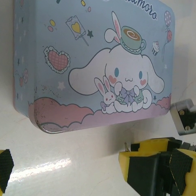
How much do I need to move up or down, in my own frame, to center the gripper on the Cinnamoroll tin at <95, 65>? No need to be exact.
up 4 centimeters
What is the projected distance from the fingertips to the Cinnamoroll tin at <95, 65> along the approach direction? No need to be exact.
6 centimeters
